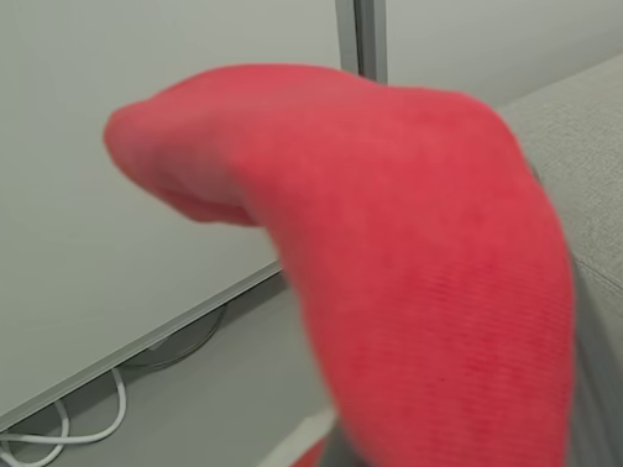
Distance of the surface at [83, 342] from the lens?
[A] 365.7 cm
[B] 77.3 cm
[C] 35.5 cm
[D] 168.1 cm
B
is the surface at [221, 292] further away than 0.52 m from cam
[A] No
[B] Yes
B
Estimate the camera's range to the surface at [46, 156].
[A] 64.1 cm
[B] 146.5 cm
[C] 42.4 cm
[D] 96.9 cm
A
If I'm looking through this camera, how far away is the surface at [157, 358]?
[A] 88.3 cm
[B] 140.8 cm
A
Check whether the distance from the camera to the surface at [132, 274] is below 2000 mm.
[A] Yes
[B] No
A
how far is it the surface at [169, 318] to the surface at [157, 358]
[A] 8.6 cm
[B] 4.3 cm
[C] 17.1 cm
A
